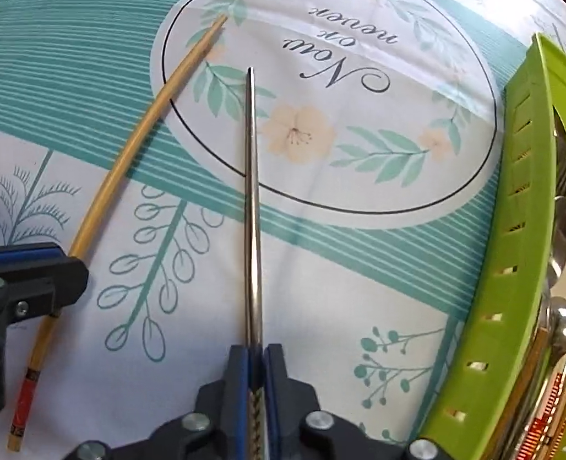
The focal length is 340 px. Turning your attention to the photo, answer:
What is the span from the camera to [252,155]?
0.463 ft

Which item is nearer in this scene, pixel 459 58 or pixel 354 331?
pixel 354 331

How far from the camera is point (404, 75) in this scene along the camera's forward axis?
0.533 feet

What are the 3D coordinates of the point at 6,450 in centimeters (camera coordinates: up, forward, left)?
(-10.7, 9.8, 13.8)

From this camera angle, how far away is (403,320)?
0.132 meters

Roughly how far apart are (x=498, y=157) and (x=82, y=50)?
0.800 feet

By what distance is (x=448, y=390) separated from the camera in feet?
0.384

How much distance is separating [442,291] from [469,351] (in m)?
0.030

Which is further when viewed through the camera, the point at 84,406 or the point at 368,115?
the point at 368,115

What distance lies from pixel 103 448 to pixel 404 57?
0.708 feet

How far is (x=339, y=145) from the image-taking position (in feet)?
0.486

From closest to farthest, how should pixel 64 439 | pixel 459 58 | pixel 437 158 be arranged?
pixel 64 439
pixel 437 158
pixel 459 58

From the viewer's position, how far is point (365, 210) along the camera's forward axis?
142 mm

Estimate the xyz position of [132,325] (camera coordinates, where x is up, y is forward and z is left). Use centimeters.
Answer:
(-3.8, 12.2, 6.0)

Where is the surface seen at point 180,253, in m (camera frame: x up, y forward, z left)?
(-0.009, 0.131, 0.041)

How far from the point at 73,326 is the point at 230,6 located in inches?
7.50

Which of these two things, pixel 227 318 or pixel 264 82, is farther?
pixel 264 82

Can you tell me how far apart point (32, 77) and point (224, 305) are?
0.182 meters

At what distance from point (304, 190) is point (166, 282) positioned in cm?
6.8

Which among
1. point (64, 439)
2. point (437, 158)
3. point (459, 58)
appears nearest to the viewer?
point (64, 439)

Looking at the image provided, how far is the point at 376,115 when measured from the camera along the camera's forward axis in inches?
6.06

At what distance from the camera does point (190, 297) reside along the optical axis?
0.127 meters

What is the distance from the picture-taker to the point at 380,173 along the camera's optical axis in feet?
0.480
